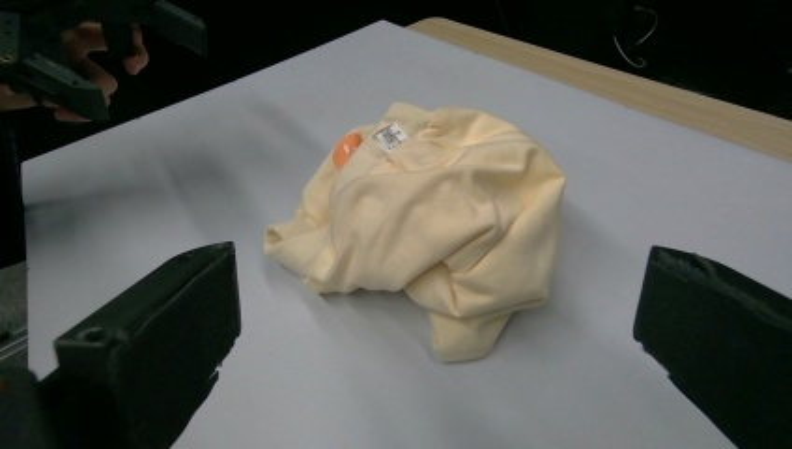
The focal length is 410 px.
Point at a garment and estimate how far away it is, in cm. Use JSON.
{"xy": [439, 219], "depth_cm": 20.5}
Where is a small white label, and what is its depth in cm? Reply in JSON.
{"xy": [391, 137], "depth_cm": 25.1}
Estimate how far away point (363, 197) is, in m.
0.226
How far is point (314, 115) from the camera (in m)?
0.448
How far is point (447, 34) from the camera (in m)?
0.606
